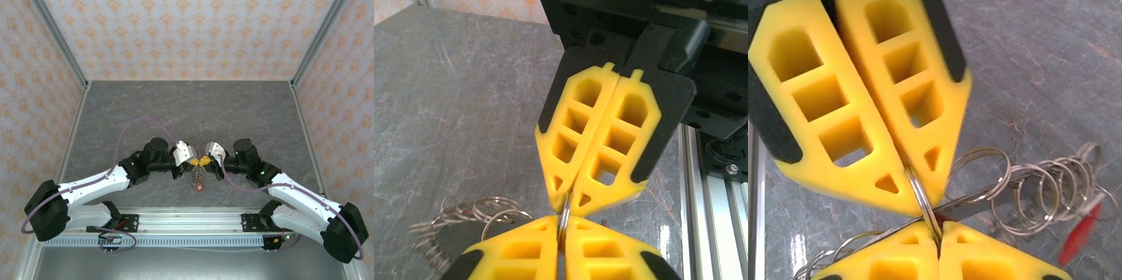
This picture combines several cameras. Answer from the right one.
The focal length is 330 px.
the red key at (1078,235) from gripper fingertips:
202 mm
